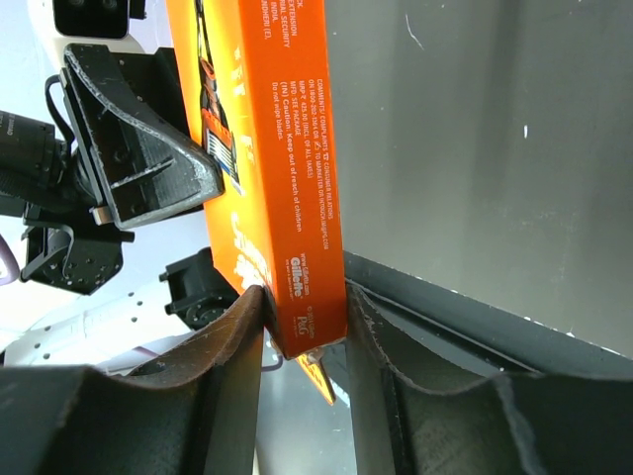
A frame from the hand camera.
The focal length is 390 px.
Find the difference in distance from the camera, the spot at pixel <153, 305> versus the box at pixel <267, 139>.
33.2 centimetres
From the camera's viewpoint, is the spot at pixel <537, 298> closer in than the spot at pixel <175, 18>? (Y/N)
N
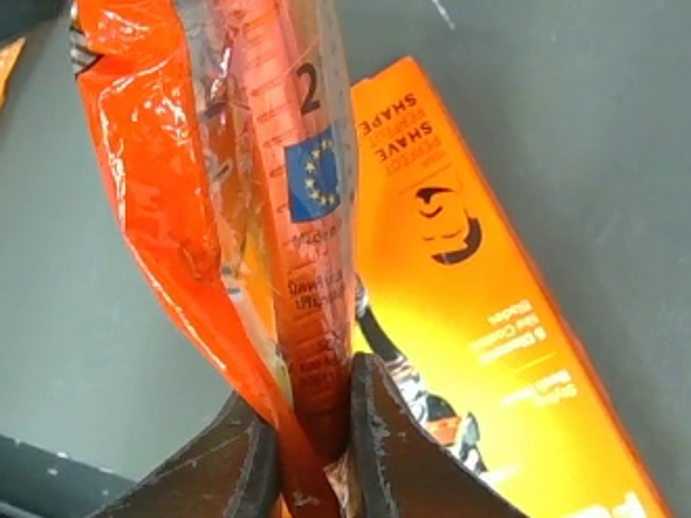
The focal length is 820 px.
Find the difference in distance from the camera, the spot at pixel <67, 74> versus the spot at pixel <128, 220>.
20.4 centimetres
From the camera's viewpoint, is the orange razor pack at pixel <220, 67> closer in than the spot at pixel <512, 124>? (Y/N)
Y
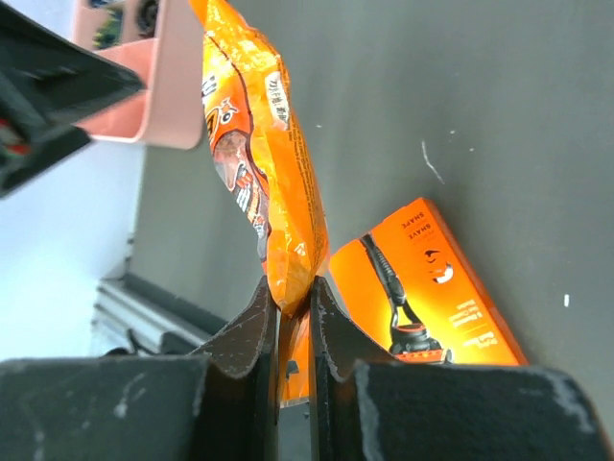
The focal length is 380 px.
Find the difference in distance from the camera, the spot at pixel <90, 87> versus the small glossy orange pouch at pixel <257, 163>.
8.3 centimetres
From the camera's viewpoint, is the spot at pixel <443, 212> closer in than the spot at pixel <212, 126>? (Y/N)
N
